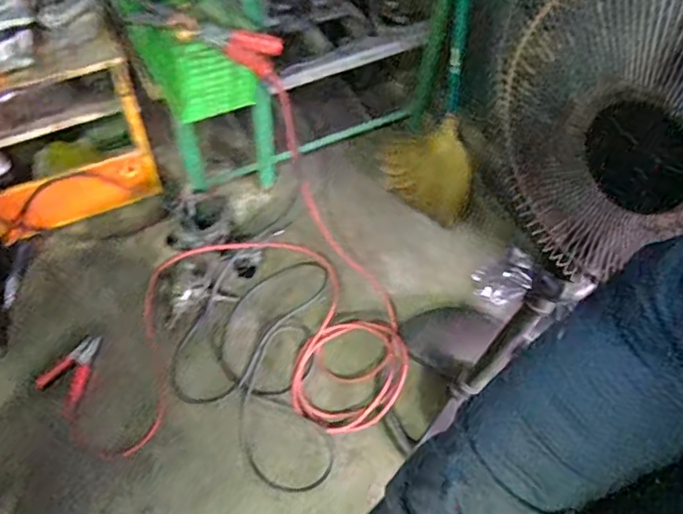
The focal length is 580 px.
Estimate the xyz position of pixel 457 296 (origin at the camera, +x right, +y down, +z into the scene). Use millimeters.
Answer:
(301, 103, 1509)

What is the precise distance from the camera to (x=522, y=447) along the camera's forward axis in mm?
332

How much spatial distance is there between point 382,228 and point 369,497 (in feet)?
2.376

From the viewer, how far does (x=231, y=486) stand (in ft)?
4.035

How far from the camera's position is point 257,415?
131.1 centimetres

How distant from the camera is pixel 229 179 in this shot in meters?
1.633

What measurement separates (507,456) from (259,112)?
113.9 cm

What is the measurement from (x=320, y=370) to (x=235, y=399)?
206mm

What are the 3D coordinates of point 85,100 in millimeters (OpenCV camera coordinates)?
(-696, -424, 1561)

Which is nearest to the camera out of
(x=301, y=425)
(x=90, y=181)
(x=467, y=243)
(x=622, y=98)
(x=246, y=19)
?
(x=622, y=98)

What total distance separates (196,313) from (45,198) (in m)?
0.485

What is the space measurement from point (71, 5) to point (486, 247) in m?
1.145

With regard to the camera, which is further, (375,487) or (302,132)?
(302,132)

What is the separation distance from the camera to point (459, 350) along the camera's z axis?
136.4 centimetres

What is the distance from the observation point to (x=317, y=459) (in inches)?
49.96

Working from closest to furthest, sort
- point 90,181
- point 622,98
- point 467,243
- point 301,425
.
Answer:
point 622,98 < point 301,425 < point 90,181 < point 467,243

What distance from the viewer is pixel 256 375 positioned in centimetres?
136.0

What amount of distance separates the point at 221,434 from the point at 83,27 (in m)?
0.955

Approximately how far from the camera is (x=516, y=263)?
4.925ft

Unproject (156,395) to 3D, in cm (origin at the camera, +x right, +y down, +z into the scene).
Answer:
(-42.8, 32.0, 133.7)

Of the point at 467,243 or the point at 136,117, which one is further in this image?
the point at 467,243

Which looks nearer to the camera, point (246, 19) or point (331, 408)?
point (246, 19)

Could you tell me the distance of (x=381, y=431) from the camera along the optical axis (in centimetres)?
129.0
